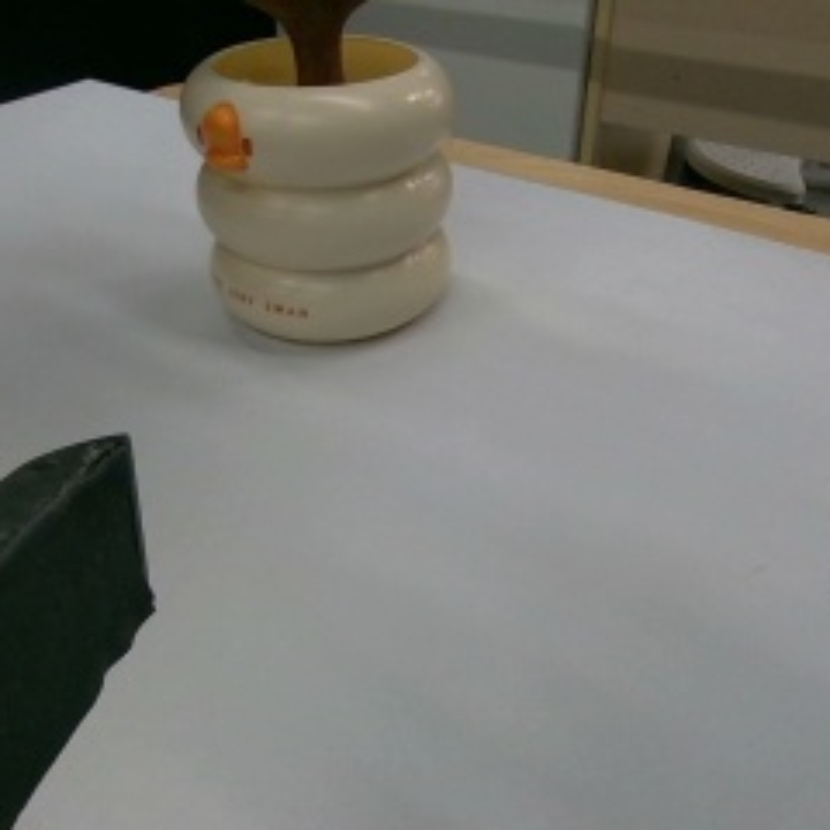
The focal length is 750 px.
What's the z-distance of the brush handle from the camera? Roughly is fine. The camera is 272 mm from the brush handle.
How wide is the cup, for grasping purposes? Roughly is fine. Close to 96 mm.
